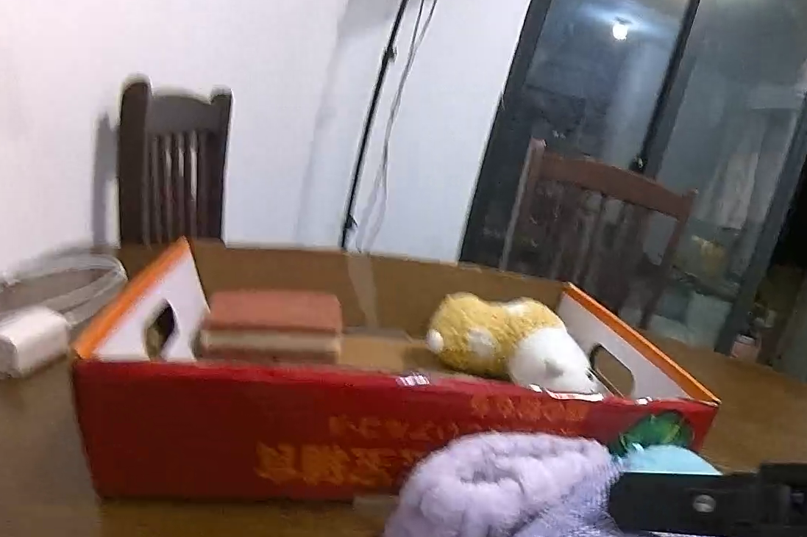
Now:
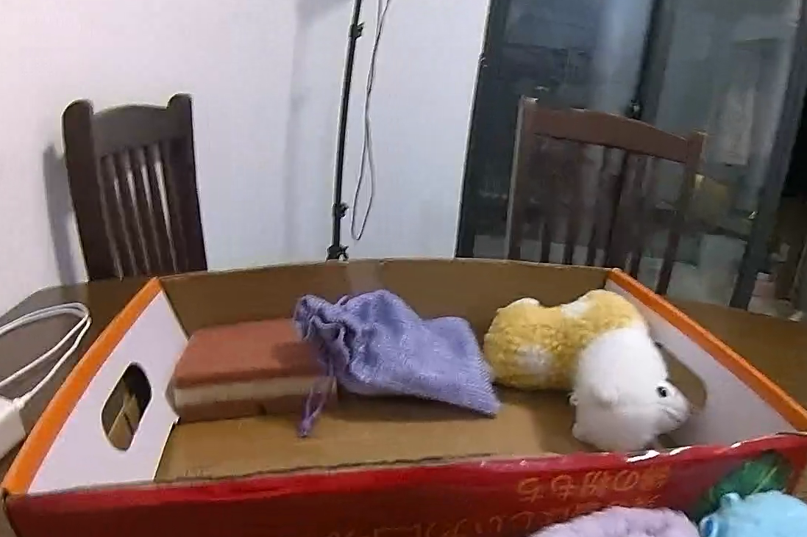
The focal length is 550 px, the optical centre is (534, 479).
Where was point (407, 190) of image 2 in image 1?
[414, 217]
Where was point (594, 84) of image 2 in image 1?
[606, 135]
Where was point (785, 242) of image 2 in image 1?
[772, 308]
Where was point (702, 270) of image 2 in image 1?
[689, 328]
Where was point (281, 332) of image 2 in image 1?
[290, 299]
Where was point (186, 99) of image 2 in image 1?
[228, 97]
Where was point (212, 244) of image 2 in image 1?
[227, 240]
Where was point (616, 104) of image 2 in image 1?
[623, 157]
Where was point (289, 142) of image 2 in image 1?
[310, 155]
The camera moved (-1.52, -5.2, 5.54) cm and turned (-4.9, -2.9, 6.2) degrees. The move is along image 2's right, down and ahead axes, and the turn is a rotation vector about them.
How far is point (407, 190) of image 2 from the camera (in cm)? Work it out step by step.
Match in image 1: (414, 217)
Lens distortion: too large to triangulate
Depth by eye ≈ 157.1 cm
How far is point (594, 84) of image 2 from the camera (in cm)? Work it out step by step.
Match in image 1: (606, 135)
Lens distortion: too large to triangulate
Depth by eye ≈ 153.0 cm
